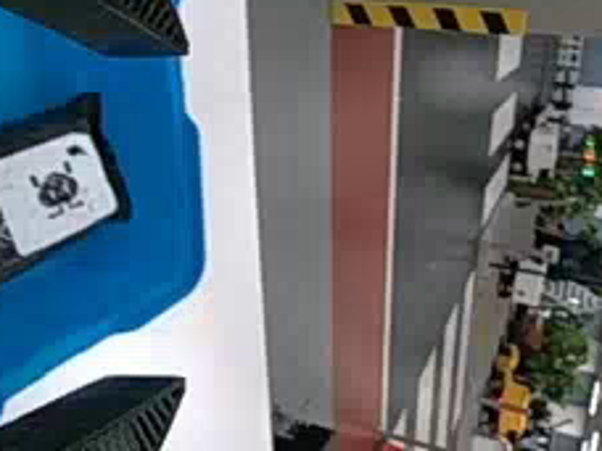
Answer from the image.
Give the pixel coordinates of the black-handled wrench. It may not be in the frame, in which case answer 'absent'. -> absent
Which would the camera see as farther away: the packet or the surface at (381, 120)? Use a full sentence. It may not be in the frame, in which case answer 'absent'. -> As for the packet and the surface at (381, 120), the farther away is the surface at (381, 120).
